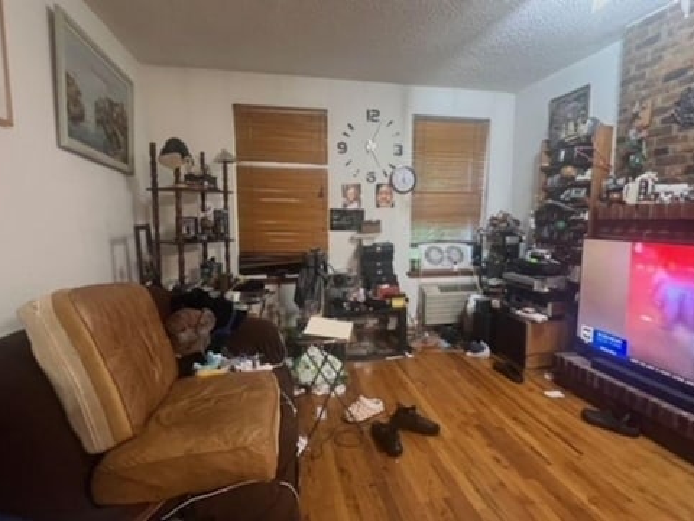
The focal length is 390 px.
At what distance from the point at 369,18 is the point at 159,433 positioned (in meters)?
2.62

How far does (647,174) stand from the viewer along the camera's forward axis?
2.56 m

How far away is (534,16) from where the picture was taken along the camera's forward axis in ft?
8.33

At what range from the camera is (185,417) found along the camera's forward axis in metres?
1.50

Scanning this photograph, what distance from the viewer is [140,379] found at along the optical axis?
1.55 m

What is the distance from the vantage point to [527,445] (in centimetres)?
217

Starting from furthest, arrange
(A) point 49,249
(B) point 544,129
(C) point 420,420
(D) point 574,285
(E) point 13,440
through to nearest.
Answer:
(B) point 544,129 > (D) point 574,285 > (C) point 420,420 > (A) point 49,249 > (E) point 13,440

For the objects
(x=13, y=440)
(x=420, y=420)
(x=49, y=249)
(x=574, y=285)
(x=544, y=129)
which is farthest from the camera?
(x=544, y=129)

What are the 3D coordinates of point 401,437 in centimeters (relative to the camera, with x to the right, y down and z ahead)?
(32, 103, 227)

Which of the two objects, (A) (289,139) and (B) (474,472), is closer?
(B) (474,472)

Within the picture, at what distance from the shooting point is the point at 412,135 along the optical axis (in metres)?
4.02

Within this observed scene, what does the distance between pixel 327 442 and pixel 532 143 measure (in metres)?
3.41

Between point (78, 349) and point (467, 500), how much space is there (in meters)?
1.70

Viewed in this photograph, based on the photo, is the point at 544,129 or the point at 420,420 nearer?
the point at 420,420

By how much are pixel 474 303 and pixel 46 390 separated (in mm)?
3388

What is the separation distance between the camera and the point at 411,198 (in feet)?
13.4

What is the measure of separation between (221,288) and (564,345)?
9.32 feet

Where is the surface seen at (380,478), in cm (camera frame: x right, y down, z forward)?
(17, 107, 193)

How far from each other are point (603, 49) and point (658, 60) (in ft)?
1.83

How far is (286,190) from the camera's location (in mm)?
3835

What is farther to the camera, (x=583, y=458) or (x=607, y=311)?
(x=607, y=311)

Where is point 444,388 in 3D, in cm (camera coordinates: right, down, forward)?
(73, 96, 291)

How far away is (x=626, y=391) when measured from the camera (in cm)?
233
